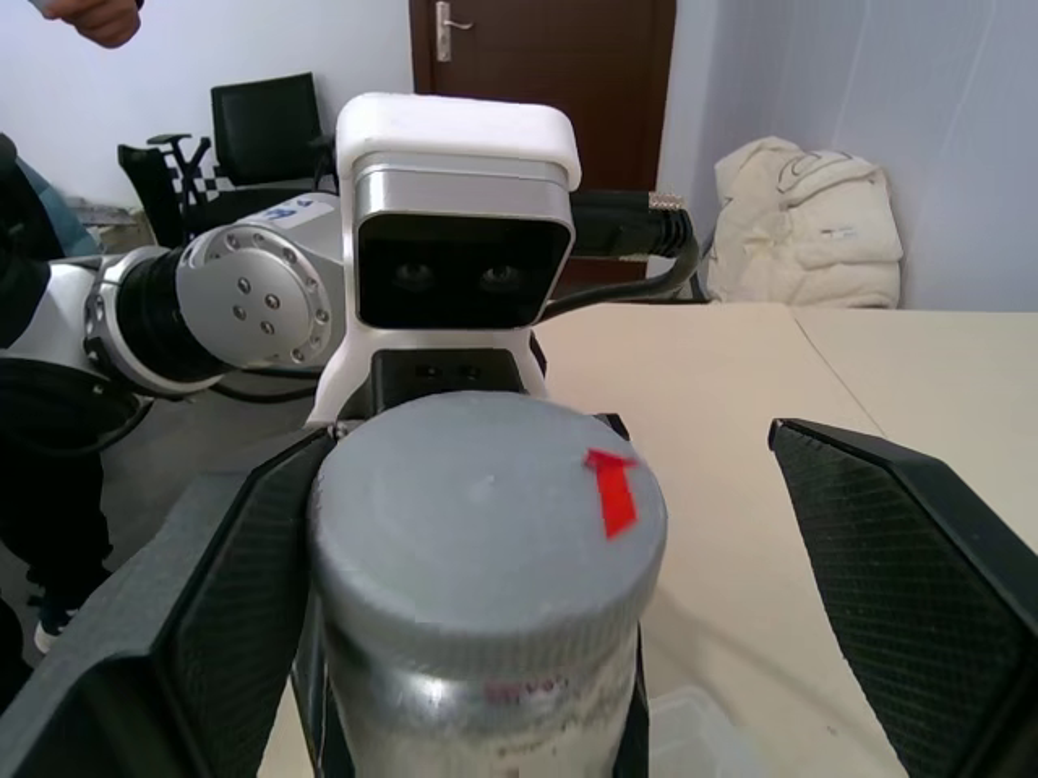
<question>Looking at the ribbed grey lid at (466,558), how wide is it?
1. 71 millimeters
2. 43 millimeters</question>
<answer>2. 43 millimeters</answer>
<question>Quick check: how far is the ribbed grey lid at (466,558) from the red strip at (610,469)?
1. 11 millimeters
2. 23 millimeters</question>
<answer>2. 23 millimeters</answer>
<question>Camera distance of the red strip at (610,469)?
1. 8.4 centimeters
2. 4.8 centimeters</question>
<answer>1. 8.4 centimeters</answer>
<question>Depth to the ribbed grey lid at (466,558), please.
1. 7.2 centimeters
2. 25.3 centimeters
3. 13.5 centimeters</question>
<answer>1. 7.2 centimeters</answer>
